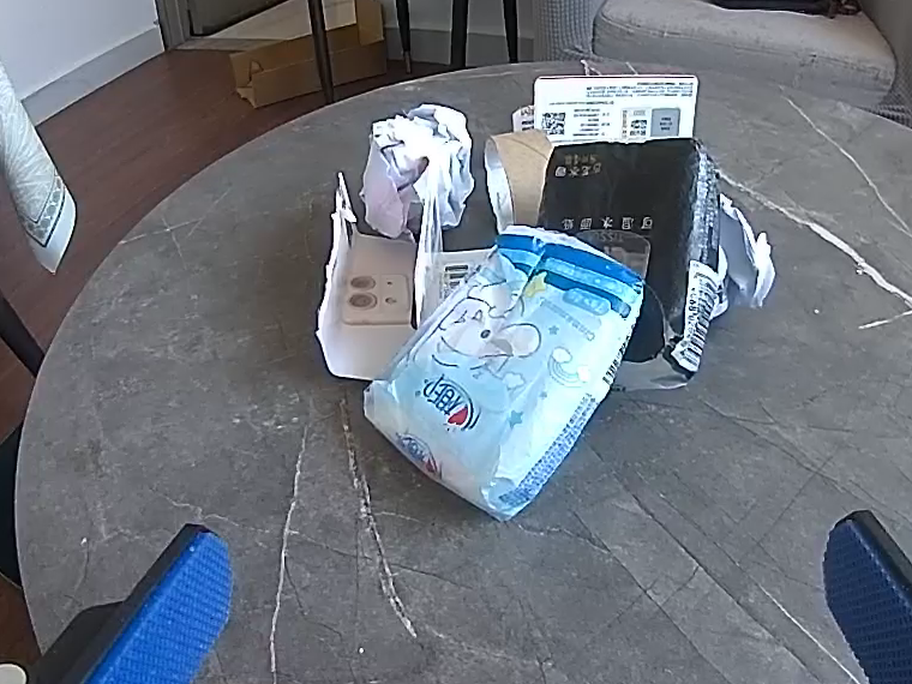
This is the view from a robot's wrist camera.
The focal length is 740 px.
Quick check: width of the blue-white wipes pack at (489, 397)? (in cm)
Approximately 7.5 cm

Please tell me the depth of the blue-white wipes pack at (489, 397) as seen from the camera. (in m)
Approximately 0.189 m

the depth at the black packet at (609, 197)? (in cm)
Approximately 22.2 cm

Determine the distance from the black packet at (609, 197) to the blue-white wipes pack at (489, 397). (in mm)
Approximately 74 mm

